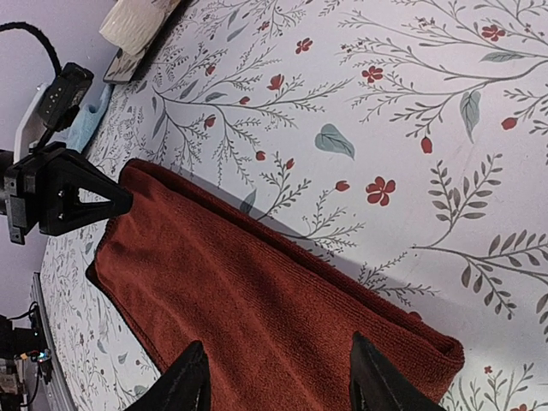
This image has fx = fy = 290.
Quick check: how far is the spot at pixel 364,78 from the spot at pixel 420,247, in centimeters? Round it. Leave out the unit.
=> 11
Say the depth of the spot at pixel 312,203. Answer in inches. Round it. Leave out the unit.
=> 7
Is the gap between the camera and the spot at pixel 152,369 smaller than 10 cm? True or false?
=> false
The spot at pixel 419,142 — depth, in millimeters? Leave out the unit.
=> 145
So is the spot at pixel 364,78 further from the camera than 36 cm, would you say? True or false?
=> false
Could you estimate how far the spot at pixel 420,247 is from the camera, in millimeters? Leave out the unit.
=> 132
